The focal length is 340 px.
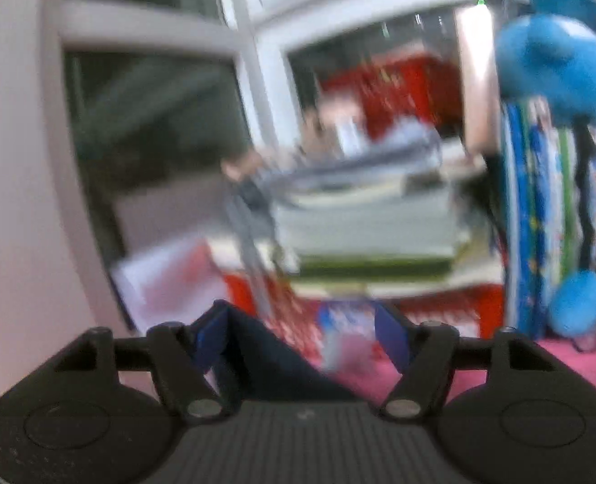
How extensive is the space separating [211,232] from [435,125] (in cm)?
31.6

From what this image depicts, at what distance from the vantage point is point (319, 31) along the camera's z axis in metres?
0.527

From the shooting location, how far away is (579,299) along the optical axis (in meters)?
0.253

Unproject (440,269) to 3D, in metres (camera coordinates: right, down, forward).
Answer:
(0.122, 0.024, 0.272)

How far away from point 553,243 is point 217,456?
1.246 feet

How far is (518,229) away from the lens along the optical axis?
1.000ft

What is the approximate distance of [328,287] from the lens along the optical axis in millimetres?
321

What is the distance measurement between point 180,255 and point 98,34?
315 millimetres

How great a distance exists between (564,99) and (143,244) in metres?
0.520

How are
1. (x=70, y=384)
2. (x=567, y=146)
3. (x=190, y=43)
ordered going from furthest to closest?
1. (x=190, y=43)
2. (x=567, y=146)
3. (x=70, y=384)

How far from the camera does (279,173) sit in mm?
361

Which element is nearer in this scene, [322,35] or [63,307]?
[63,307]

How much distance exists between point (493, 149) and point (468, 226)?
0.087 meters

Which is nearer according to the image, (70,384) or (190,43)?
(70,384)

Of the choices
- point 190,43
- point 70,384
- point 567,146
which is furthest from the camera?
point 190,43

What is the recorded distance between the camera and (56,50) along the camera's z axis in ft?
0.840

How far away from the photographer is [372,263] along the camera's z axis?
0.310 meters

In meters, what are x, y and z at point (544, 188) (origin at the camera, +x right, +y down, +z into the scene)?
(0.258, -0.053, 0.282)

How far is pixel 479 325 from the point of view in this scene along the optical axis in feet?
1.088

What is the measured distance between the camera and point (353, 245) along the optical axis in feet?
1.068

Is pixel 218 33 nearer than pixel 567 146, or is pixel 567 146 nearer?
pixel 567 146

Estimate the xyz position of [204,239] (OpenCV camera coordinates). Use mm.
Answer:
(-126, -3, 447)

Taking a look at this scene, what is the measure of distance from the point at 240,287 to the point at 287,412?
0.395 meters
